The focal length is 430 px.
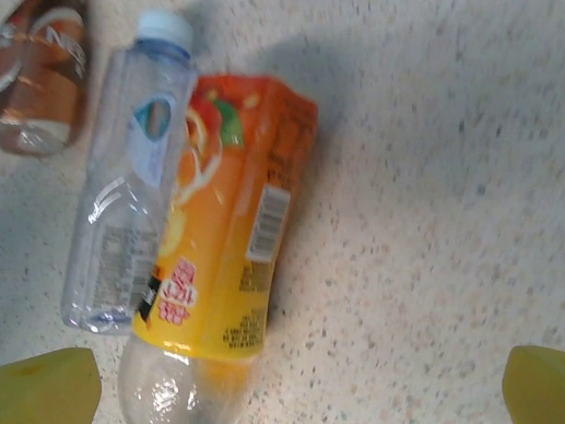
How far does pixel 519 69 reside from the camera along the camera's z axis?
190 mm

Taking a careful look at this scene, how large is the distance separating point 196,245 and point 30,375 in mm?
106

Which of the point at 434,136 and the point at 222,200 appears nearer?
the point at 222,200

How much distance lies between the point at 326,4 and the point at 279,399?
217mm

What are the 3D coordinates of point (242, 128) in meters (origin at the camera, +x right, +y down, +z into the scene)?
(-0.017, -0.036, 0.184)

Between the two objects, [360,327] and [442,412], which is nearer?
[442,412]

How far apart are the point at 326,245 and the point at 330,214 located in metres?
0.02

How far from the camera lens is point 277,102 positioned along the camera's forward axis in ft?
0.61

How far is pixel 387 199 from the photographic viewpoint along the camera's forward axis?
0.21 meters

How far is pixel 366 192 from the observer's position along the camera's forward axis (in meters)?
0.21

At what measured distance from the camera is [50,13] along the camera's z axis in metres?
0.30

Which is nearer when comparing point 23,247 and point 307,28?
point 307,28

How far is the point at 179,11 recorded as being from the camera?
0.972 feet

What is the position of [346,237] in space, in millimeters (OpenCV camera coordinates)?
(32, 13, 214)

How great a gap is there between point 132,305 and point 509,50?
8.65 inches

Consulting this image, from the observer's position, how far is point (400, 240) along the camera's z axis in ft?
0.66

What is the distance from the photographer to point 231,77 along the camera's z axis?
191mm

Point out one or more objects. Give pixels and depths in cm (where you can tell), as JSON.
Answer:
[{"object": "orange-labelled bottle", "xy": [228, 240], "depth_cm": 18.3}, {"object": "clear blue-capped bottle", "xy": [128, 207]}, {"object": "brown-labelled bottle", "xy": [39, 53], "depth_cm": 28.4}]
